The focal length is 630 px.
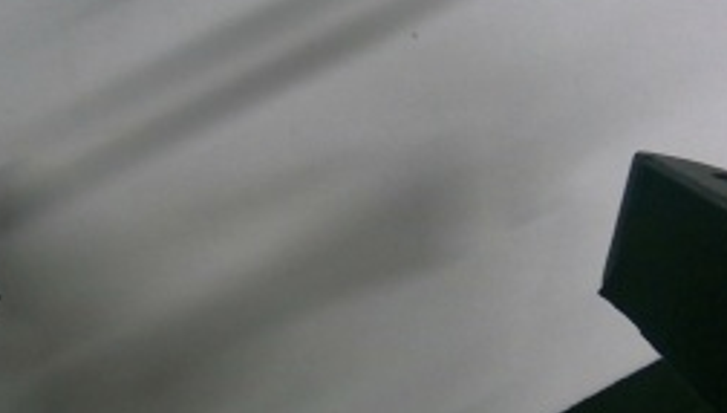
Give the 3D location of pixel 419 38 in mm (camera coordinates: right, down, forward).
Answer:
(9, -27, 105)

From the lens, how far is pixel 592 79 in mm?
117

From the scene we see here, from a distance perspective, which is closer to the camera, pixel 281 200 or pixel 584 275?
pixel 281 200

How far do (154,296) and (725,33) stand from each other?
11.2 cm

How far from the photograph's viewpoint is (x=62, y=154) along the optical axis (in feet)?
0.29

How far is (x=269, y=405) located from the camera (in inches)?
4.41

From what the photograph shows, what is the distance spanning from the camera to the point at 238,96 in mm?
97

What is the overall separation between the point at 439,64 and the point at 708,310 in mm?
52

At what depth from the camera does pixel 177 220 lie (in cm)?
9.8

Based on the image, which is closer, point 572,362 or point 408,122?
point 408,122

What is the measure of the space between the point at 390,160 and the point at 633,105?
0.05 m

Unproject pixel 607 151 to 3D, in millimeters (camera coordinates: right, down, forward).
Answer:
(44, -10, 122)

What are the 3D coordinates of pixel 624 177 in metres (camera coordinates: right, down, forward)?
(0.048, -0.005, 0.124)

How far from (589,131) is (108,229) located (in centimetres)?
8.6

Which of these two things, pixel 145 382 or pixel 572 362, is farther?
pixel 572 362

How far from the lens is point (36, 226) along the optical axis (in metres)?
0.09

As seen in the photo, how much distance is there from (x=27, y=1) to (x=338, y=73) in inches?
1.89

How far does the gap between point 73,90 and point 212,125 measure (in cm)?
2.1

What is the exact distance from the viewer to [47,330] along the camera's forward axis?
9.6 centimetres

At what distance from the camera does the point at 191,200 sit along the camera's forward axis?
0.323ft

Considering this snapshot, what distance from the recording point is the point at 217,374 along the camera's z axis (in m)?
0.11
